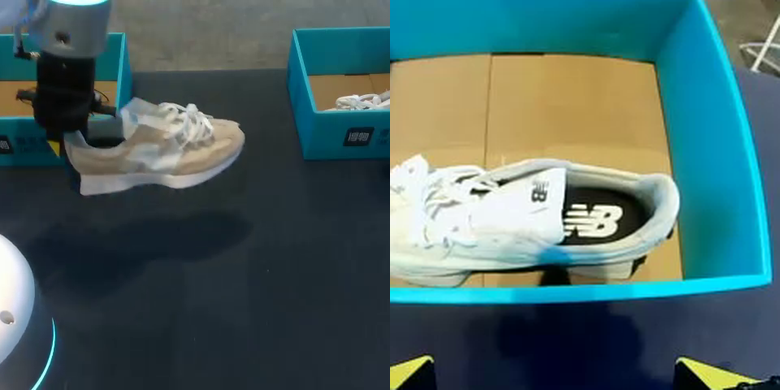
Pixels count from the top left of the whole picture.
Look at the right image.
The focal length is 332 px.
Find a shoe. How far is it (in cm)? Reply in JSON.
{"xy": [505, 224], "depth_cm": 21.7}
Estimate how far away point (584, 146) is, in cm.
35.1
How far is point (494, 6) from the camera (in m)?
0.278
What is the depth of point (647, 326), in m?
0.333
